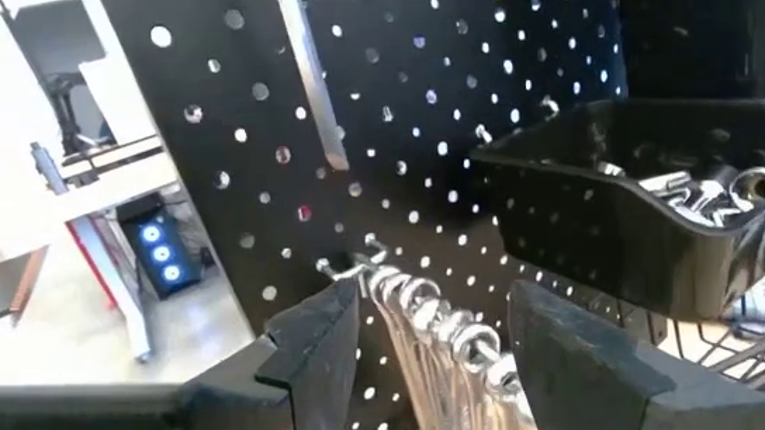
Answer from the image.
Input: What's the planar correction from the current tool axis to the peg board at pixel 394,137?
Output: left 0.2 inches, up 0.9 inches
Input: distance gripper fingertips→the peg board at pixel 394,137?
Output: 4.5 inches
